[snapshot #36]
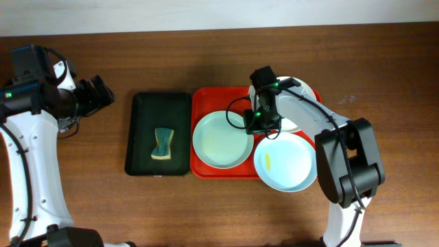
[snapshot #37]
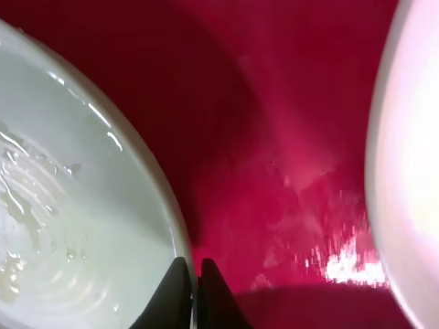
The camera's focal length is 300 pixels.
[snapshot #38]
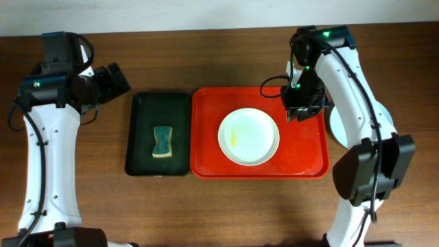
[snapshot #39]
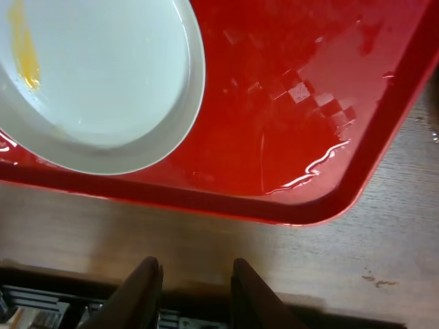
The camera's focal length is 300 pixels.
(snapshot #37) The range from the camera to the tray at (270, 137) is 8.5 cm.
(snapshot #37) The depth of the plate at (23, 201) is 10.4 cm.
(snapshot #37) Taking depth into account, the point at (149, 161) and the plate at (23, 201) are 5.4 cm apart.
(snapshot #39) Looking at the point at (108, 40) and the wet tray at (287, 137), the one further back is the wet tray at (287, 137).
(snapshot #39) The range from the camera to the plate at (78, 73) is 22.2 cm.
